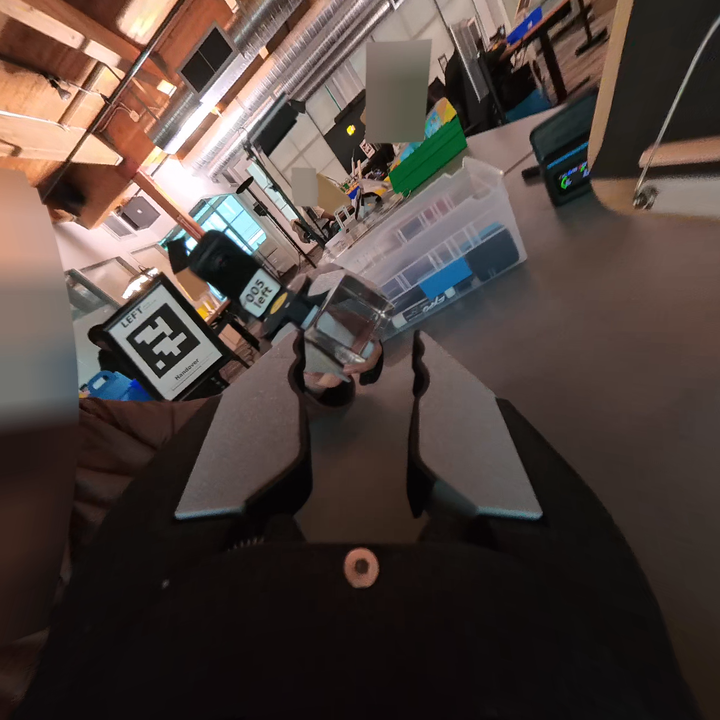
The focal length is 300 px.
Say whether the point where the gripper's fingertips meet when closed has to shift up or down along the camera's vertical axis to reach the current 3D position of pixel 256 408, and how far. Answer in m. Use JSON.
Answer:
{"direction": "down", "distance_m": 0.028}

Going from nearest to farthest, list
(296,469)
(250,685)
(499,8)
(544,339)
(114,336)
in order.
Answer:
(250,685), (296,469), (544,339), (114,336), (499,8)

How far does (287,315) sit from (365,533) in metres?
0.192

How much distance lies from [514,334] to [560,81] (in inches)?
178.91

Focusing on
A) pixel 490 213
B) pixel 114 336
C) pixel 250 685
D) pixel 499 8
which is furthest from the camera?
pixel 499 8

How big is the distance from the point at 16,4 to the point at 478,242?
367.2 cm

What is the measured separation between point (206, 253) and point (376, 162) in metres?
4.557

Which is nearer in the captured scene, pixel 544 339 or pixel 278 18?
pixel 544 339

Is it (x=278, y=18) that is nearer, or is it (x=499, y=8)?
(x=278, y=18)

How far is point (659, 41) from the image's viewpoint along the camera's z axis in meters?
0.156

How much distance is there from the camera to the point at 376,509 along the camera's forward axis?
0.819 feet

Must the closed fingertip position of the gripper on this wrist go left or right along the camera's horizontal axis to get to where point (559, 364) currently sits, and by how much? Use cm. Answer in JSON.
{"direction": "right", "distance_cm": 15.5}

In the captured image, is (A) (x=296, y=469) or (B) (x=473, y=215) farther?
(B) (x=473, y=215)

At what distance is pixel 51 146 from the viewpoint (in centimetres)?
323.9

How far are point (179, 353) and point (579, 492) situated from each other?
36.71 inches

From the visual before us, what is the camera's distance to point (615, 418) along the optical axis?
183 millimetres

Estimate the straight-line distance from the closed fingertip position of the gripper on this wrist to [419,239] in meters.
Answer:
0.237

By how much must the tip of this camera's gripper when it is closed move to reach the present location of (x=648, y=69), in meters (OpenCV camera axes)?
(0.157, -0.143, 0.011)

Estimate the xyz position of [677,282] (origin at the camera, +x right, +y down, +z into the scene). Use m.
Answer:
(0.228, -0.055, 0.217)

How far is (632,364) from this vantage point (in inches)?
7.84

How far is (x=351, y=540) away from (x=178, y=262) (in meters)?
2.541

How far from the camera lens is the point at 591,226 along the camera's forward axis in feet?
1.058

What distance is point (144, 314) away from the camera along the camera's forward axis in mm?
827

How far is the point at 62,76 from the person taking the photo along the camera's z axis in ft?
10.201

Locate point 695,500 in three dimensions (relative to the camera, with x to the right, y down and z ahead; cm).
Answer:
(15.5, 6.5, 14.0)

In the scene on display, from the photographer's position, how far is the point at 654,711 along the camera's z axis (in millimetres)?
38

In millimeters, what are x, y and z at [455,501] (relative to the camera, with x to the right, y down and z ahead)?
(21, 31, 65)
